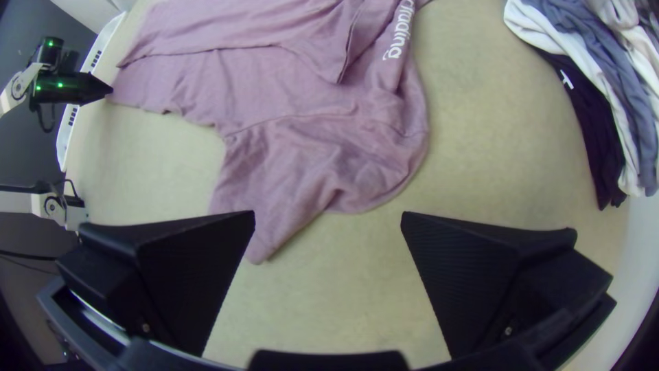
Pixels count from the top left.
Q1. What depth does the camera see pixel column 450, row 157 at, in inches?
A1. approx. 7.1 inches

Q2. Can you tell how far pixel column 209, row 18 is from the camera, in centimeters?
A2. approx. 28.5 centimeters

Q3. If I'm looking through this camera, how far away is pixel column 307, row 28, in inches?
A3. approx. 9.3 inches

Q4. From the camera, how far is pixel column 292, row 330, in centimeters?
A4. approx. 17.5 centimeters

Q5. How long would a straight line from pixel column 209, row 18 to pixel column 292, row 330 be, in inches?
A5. approx. 16.6 inches

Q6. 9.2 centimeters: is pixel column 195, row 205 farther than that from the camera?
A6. yes

